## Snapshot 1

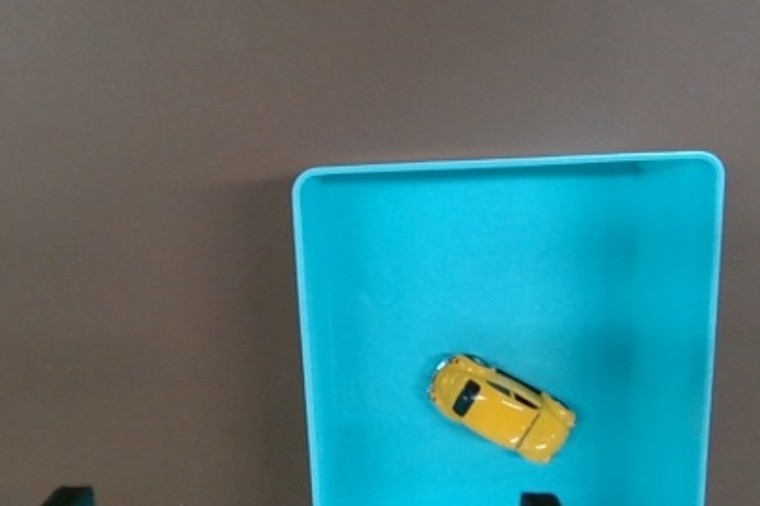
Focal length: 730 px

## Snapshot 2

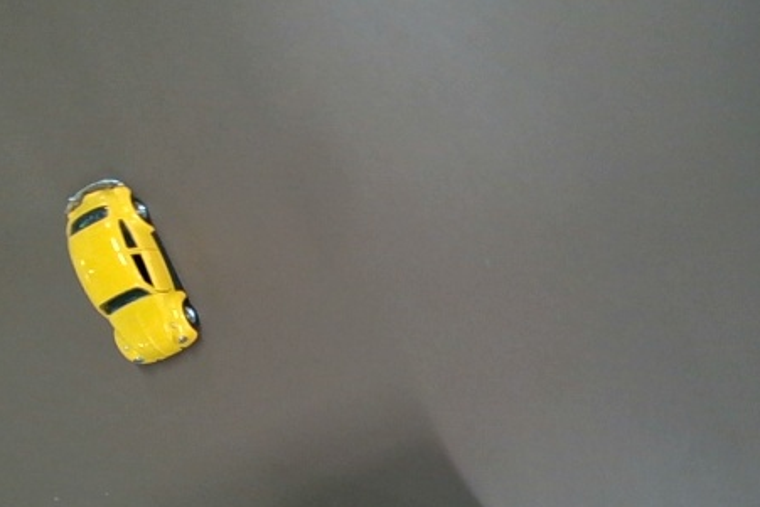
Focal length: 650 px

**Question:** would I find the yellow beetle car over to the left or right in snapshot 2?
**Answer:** left

